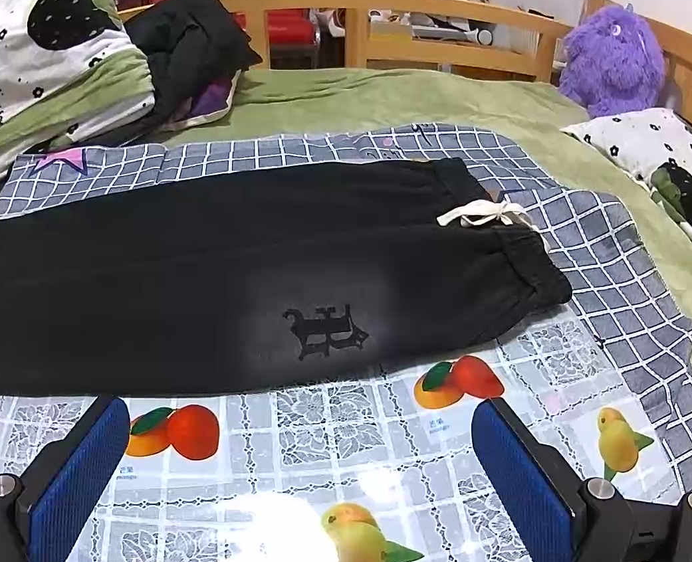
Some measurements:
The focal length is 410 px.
camera-nearest of the spot at <240, 137> and the spot at <445, 317>: The spot at <445, 317>.
distance camera to the spot at <348, 225>: 48 cm.
measured depth of the spot at <467, 494>: 26 cm.
the spot at <122, 137> range from camera: 64 cm.
the spot at <391, 46> depth (from camera): 104 cm.
the spot at <322, 386> observed depth: 34 cm.
the spot at <467, 494> to the spot at <391, 46> straight line: 114 cm.
direct distance the spot at <348, 225>–the spot at <322, 386>: 21 cm.
